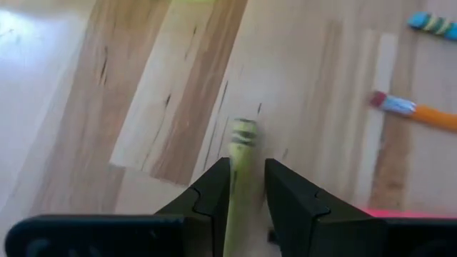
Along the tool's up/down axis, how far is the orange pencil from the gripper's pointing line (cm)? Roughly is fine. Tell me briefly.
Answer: Approximately 2 cm up.
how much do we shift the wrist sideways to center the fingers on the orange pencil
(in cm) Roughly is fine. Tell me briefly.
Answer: About 9 cm right.
